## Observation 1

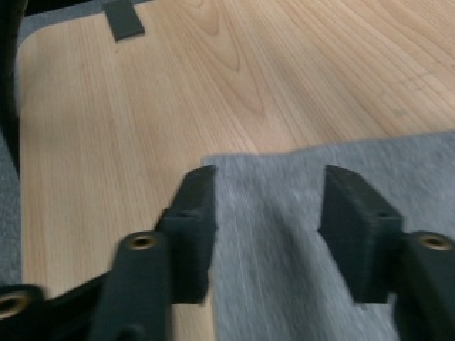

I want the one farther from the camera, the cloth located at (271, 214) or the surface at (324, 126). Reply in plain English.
Out of the cloth located at (271, 214) and the surface at (324, 126), the one further from the camera is the surface at (324, 126).

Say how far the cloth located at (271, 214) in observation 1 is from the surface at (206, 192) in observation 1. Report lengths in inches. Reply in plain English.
From the cloth located at (271, 214) in observation 1 to the surface at (206, 192) in observation 1 it is 2.4 inches.

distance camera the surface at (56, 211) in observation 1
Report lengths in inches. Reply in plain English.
The surface at (56, 211) in observation 1 appears at a camera distance of 5.9 inches.

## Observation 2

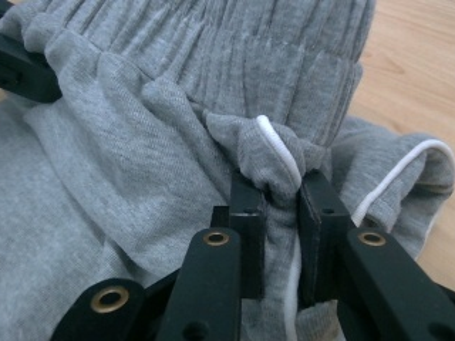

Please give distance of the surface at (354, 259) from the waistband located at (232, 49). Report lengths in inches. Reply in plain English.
Measured point to point, the surface at (354, 259) and the waistband located at (232, 49) are 3.0 inches apart.

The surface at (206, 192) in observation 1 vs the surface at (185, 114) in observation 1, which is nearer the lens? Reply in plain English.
The nearer to the camera, of the surface at (206, 192) in observation 1 and the surface at (185, 114) in observation 1, is the surface at (206, 192) in observation 1.

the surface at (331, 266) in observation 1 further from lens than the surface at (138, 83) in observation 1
No

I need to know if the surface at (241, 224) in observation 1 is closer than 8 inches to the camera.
Yes

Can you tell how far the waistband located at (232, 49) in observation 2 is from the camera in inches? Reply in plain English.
The waistband located at (232, 49) in observation 2 sits 4.1 inches from the camera.

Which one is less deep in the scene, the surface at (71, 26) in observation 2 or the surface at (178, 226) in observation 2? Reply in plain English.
When the surface at (71, 26) in observation 2 and the surface at (178, 226) in observation 2 are compared by distance to the camera, the closer is the surface at (178, 226) in observation 2.

